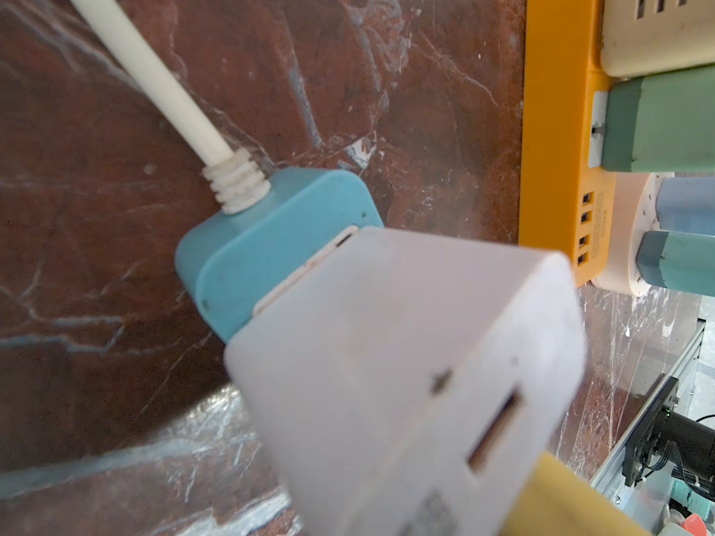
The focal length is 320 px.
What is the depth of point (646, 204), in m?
0.232
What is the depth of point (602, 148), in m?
0.169
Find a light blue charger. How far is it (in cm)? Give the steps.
Pixel: (240, 253)
Edges: (193, 298), (357, 176)
Size in pixels = sqrt((357 - 193)**2 + (298 - 176)**2) = 204 px
True size ~ 4.3 cm
Depth = focal length * true size / size in pixels = 320 * 4.3 / 204 = 6.7 cm
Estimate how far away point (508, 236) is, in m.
0.186
